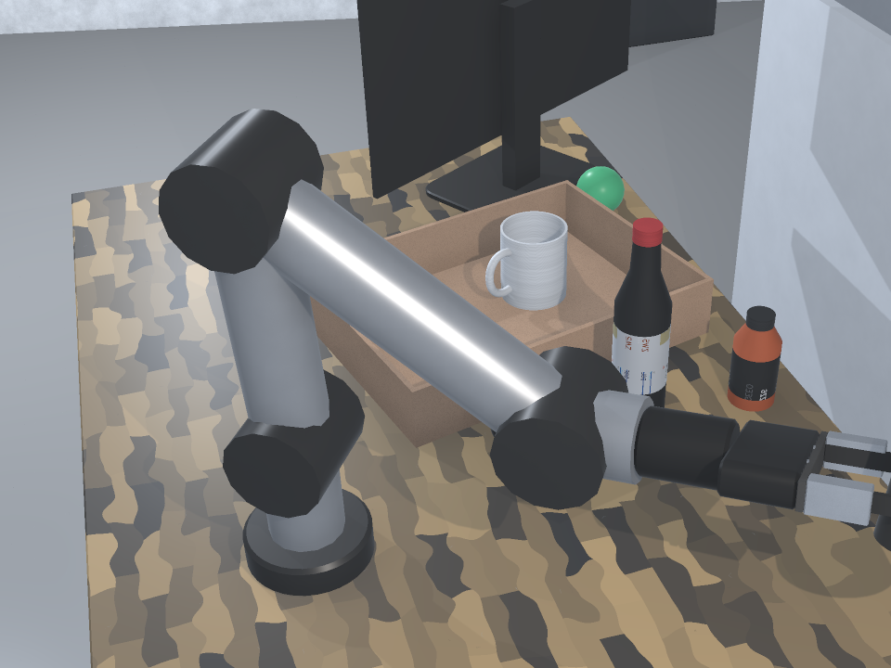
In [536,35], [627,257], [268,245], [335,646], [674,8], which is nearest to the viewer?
[268,245]

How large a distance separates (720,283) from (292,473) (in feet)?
6.362

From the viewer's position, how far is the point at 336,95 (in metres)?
3.805

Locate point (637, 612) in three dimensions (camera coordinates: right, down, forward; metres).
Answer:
(0.174, 0.253, 1.119)

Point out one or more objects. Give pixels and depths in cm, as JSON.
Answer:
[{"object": "monitor", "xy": [480, 88], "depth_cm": 167.1}, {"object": "mug", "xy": [531, 263], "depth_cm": 149.0}]

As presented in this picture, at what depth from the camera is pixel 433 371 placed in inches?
39.09

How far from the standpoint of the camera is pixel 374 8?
1.472m

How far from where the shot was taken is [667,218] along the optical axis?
3.093 meters

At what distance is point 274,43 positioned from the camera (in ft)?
13.727

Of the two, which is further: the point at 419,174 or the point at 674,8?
the point at 674,8

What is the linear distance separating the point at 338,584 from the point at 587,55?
981mm

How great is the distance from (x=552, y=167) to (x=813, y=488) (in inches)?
39.39

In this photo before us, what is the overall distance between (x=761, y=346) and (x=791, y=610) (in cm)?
30.5

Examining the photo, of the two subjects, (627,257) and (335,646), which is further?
(627,257)

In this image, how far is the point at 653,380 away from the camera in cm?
131.1

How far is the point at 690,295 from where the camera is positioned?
1.430 m

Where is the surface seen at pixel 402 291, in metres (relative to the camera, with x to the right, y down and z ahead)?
(-0.034, -0.033, 0.972)

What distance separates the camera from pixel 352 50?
161.45 inches
